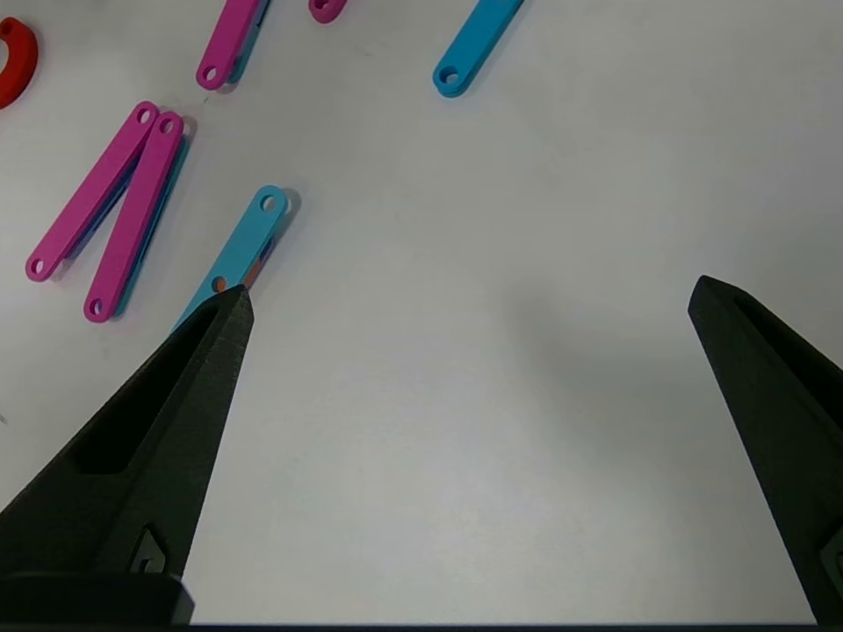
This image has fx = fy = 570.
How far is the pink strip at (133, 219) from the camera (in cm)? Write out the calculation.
Actual size ~ 12.8 cm
Endpoints: (95, 321), (174, 113)
Size in pixels = sqrt((174 - 95)**2 + (321 - 113)**2) = 222 px
Depth = focal length * actual size / size in pixels = 570 * 12.8 / 222 = 32.9 cm
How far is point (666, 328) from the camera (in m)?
0.243
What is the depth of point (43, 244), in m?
0.345
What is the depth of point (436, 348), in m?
0.271
